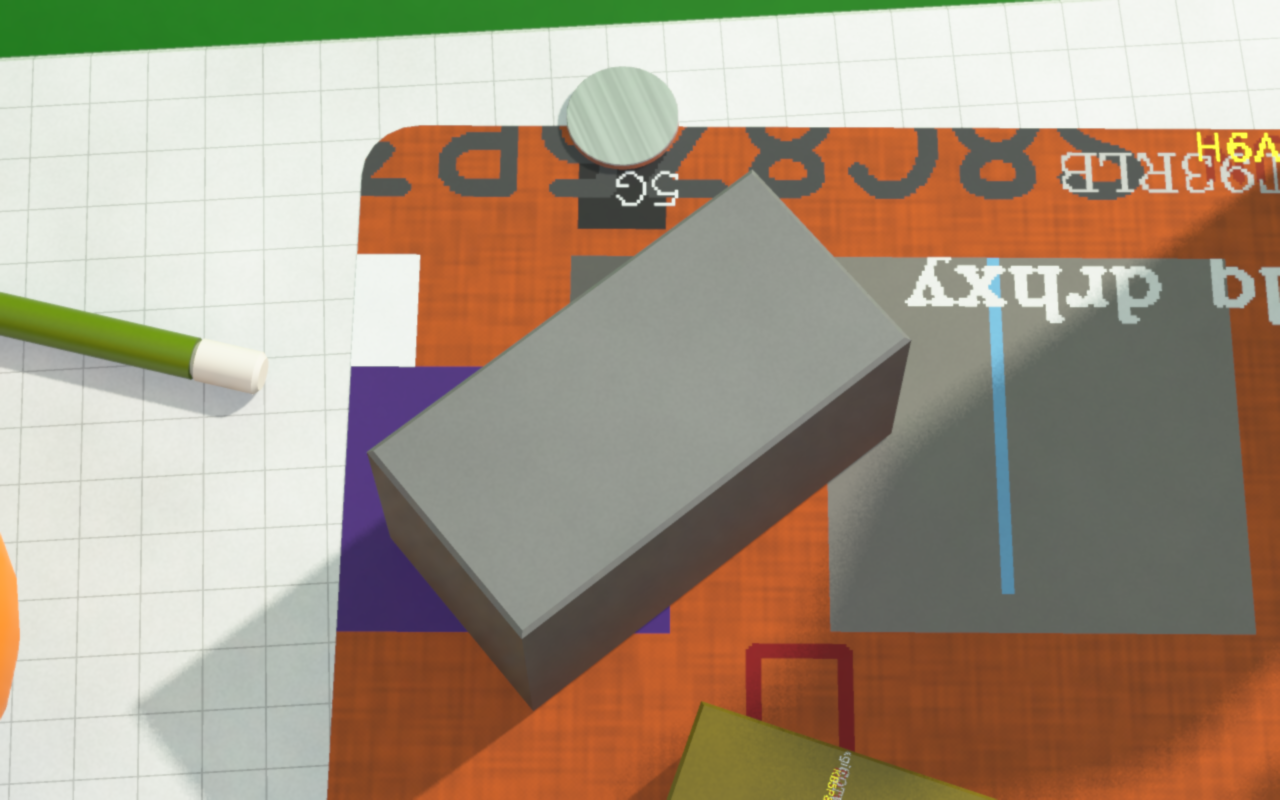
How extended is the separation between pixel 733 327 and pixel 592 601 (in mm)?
55

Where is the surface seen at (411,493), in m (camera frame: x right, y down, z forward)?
(-0.040, 0.016, 0.463)

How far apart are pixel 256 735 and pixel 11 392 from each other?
0.086 meters

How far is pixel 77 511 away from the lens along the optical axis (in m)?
0.512

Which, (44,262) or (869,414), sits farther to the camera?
(44,262)

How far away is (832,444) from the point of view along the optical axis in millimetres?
493

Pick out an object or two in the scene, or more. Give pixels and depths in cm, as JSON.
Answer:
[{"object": "coin", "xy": [622, 117], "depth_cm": 54.1}]

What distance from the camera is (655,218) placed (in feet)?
1.754

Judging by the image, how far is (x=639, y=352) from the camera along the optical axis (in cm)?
47.3

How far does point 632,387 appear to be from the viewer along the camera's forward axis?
47.0cm

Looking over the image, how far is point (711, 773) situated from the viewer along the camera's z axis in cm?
46.2

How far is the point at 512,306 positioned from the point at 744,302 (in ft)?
0.221

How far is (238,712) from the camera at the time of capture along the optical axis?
0.496 m

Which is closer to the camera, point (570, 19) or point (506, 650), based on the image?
point (506, 650)

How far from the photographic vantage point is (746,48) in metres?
0.550

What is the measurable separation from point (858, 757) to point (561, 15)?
1.961 ft

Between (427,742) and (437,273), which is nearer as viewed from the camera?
(427,742)

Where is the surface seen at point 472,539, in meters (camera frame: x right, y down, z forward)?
(-0.029, 0.024, 0.460)
